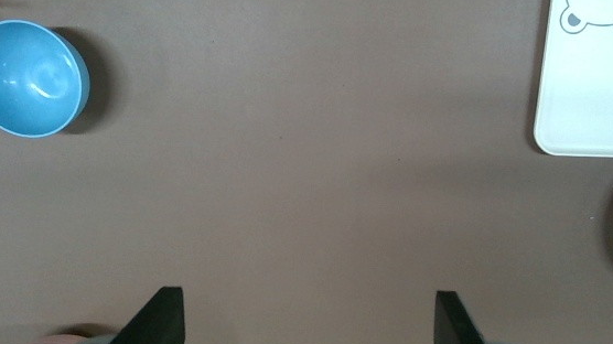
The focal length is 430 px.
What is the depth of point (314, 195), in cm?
56.8
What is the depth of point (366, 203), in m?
0.571
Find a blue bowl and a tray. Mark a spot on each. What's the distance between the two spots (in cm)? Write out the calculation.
Blue bowl: at (33, 73), depth ≈ 51.9 cm
Tray: at (612, 98), depth ≈ 54.5 cm
Offset in the image plane ≈ 72.6 cm
Depth offset = 54.5 - 51.9 = 2.6 cm
Distance = sqrt(offset in the image plane^2 + depth offset^2) = sqrt(72.6^2 + 2.6^2) = 72.6 cm
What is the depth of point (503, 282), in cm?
59.6
